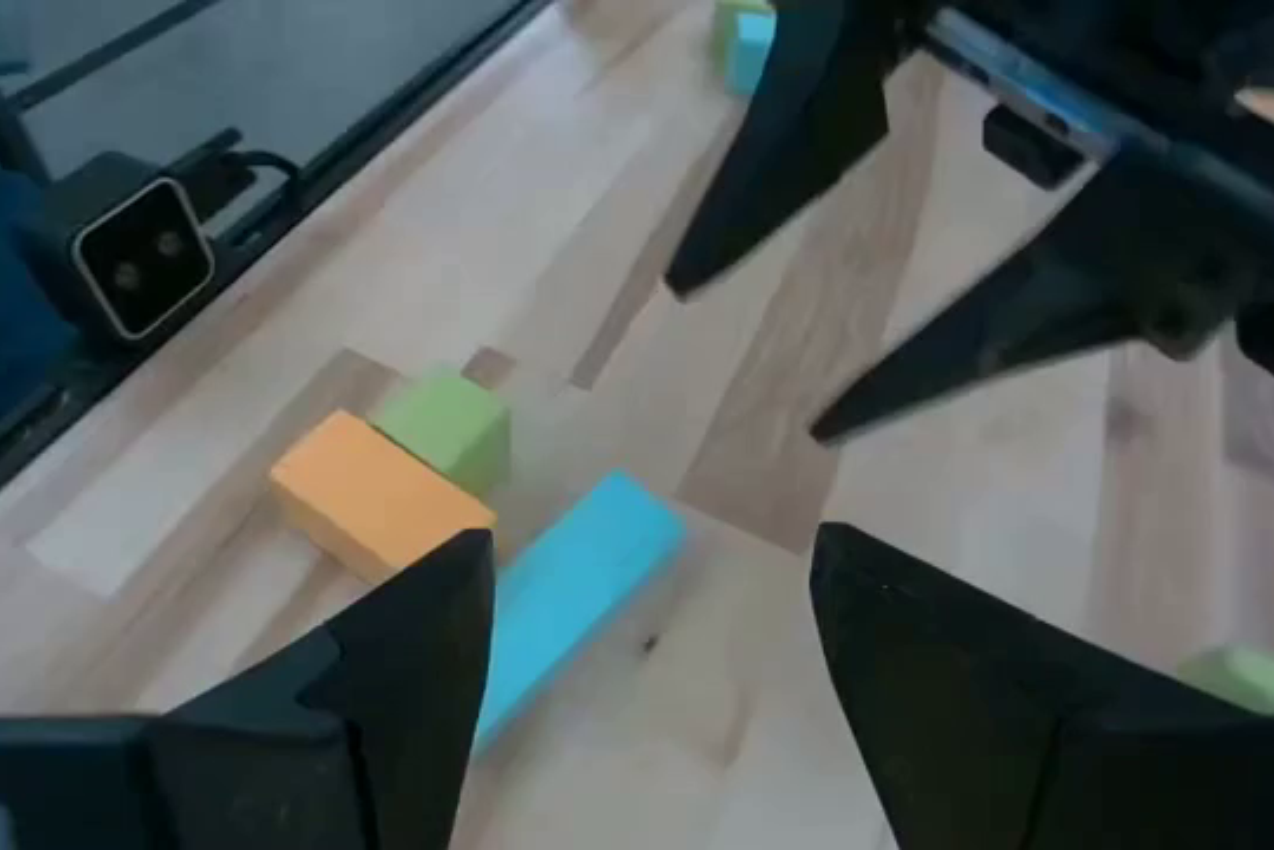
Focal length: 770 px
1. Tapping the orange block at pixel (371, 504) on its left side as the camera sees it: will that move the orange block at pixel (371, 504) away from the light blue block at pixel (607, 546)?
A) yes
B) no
B) no
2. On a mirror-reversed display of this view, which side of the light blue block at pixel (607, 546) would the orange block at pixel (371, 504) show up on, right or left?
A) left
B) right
B) right
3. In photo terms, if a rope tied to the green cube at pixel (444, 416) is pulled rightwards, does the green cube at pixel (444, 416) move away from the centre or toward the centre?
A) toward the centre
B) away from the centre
A) toward the centre
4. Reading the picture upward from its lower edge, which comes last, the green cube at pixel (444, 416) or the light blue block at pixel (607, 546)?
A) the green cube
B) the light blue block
A) the green cube
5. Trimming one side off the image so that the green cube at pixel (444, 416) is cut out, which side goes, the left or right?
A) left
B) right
A) left
